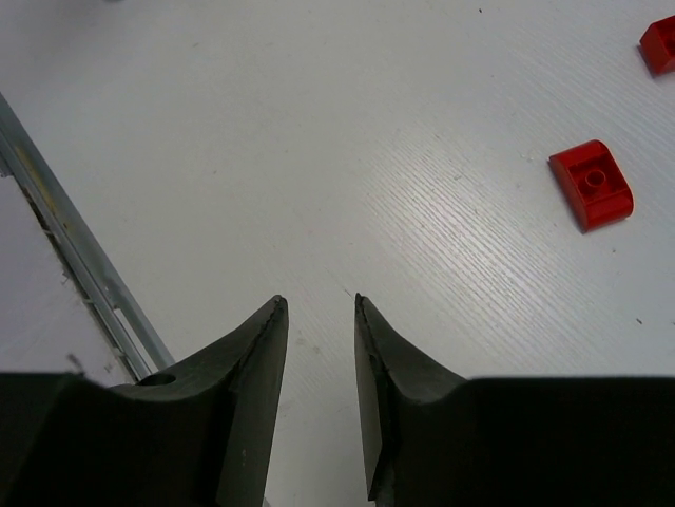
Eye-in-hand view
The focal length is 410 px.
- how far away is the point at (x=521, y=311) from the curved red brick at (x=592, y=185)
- 10.2 centimetres.
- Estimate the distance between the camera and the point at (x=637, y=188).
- 30.2 centimetres.
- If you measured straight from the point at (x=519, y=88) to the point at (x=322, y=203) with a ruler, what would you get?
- 18.7 centimetres.
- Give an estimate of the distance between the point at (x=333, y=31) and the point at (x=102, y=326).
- 35.1 centimetres.
